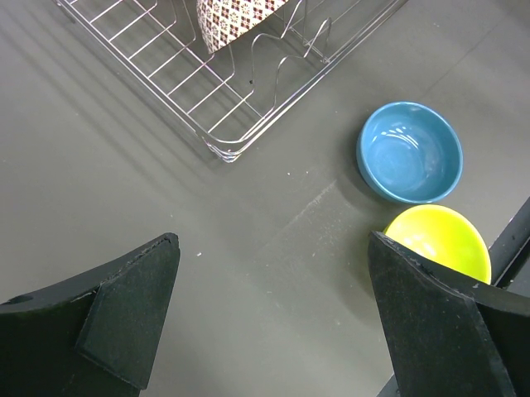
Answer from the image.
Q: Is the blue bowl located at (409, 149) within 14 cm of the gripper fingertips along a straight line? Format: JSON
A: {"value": false}
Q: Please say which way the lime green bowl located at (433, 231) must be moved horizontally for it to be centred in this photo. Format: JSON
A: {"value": "left"}
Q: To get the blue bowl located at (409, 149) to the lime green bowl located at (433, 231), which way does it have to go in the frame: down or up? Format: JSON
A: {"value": "down"}
